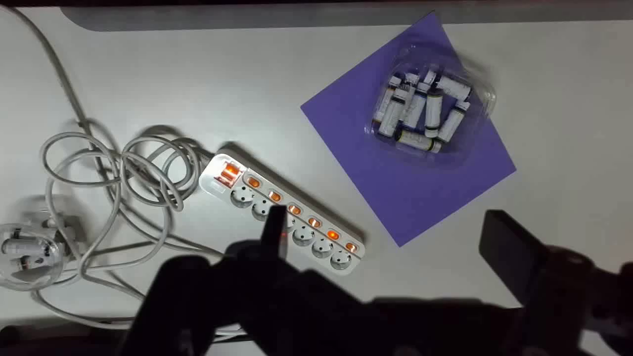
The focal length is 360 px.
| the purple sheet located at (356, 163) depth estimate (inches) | 25 |
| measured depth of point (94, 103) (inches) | 22 |
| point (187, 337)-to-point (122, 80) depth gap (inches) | 19 |
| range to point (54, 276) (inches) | 24 |
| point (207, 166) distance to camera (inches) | 23 |
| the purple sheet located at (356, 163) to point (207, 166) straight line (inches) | 10 |
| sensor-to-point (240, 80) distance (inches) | 23 |
